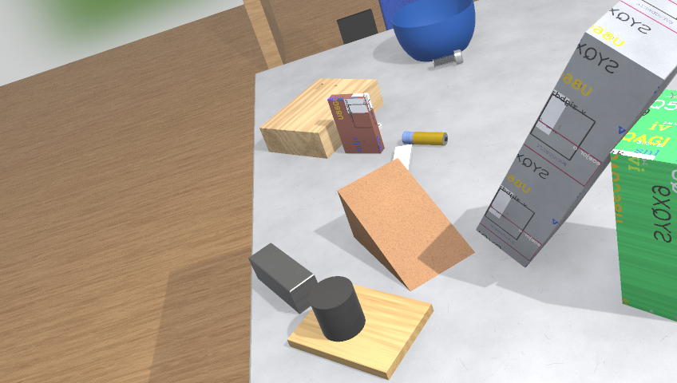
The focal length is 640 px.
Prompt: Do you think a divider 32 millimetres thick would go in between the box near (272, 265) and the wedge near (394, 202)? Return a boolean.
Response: True

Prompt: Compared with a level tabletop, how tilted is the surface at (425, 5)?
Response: 88°.

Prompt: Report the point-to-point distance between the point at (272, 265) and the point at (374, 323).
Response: 116 millimetres.

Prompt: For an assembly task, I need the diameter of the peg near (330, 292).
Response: 35 millimetres.

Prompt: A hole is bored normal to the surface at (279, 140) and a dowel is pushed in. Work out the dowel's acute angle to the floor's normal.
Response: 90°.

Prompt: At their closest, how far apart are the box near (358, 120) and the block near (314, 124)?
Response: 16 millimetres.

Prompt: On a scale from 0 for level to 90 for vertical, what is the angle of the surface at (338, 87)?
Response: 1°.

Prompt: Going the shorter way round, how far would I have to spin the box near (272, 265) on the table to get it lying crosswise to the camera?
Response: 54°.

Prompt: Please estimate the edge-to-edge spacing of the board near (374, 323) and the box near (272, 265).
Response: 5 millimetres.

